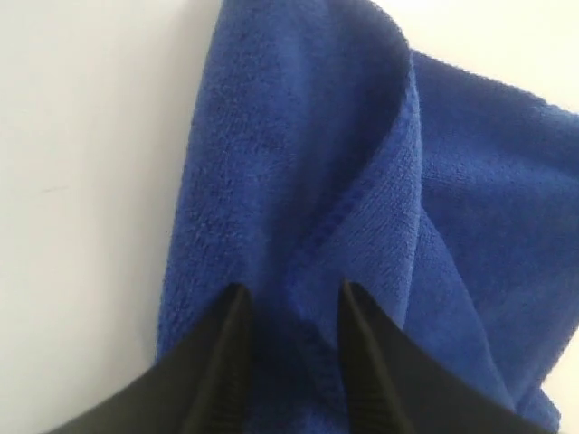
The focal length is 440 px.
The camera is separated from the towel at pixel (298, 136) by 13.0 cm.
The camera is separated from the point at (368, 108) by 13.5 cm.
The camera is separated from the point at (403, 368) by 7.7 cm.
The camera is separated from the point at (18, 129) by 11.1 cm.
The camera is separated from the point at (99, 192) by 12.0 cm.
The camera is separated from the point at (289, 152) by 12.9 cm.
